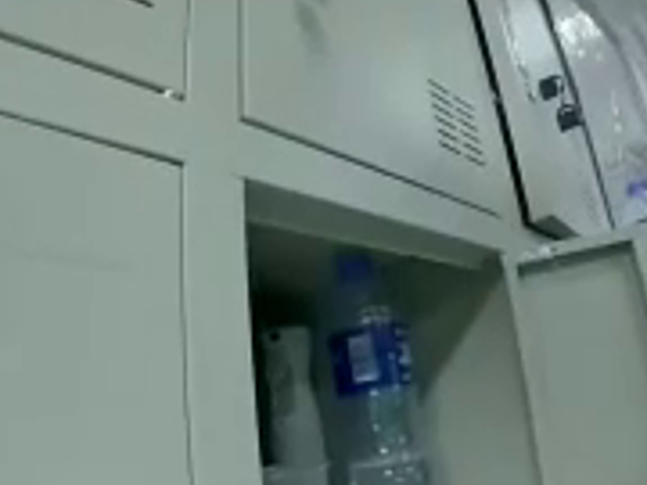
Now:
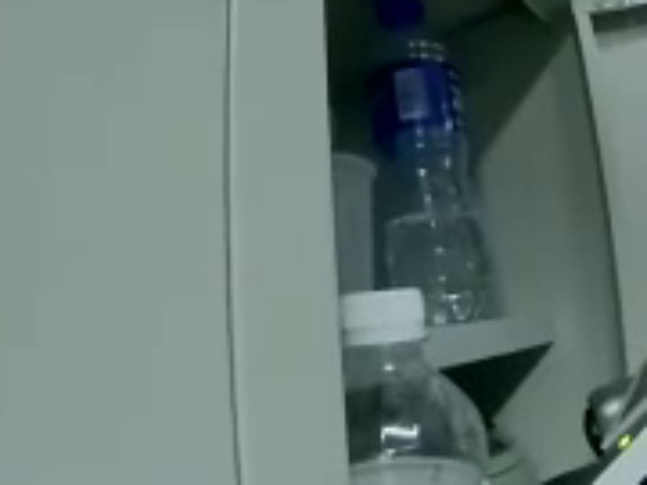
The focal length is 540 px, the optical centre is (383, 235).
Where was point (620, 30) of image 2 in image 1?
[545, 274]
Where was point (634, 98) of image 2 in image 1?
[558, 340]
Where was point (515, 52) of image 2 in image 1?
[456, 292]
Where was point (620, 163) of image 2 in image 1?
[546, 397]
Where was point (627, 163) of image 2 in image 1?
[553, 397]
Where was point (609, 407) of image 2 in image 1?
out of view
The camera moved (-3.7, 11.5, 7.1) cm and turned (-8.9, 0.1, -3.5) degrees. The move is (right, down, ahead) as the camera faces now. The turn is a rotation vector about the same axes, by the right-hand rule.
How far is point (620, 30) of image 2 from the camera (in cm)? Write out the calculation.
Match in image 1: (545, 274)
Lens distortion: too large to triangulate
Depth by eye: about 34.2 cm
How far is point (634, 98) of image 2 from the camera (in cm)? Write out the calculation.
Match in image 1: (558, 340)
Lens distortion: too large to triangulate
Depth by eye: about 33.6 cm
